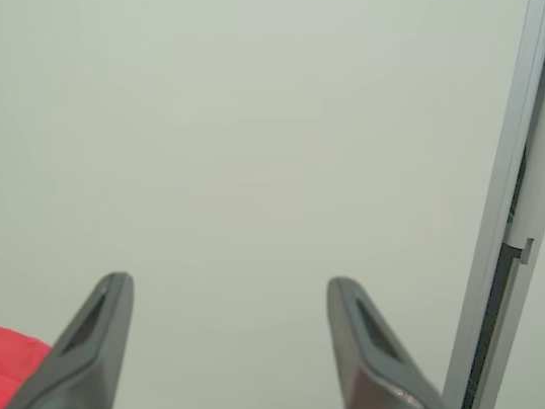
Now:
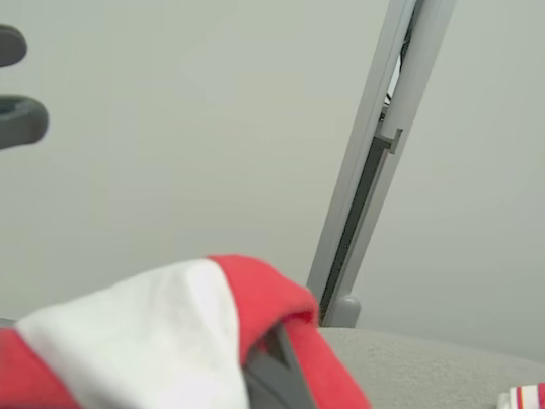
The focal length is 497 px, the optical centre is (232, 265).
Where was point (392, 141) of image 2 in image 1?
[523, 250]
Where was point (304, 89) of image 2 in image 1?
[422, 207]
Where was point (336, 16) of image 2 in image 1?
[450, 136]
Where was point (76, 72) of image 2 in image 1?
[198, 208]
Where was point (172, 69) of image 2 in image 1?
[288, 198]
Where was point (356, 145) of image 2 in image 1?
[482, 258]
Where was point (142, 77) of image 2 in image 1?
[259, 208]
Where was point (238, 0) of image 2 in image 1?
[350, 131]
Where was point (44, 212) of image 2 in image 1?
[166, 337]
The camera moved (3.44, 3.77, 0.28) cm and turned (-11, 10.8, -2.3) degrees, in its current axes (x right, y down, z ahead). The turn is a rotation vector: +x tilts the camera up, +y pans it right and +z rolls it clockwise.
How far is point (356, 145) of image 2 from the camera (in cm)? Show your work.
In image 1: (482, 258)
Lens distortion: small
With the camera's turn undone = (482, 258) rotated by (11, -10.8, 2.3) degrees = (379, 173)
Disparity in y = 173 - 145 = 28 px
Pixels from centre = 173 - 265 = -92 px
Depth = (focal length * move down - pixels from centre * move ahead) / disparity = (497 * 3.77 - (-92) * 0.28) / 28 = (1873.69 - (-25.76)) / 28 = 1899.45 / 28 = 67.8 cm
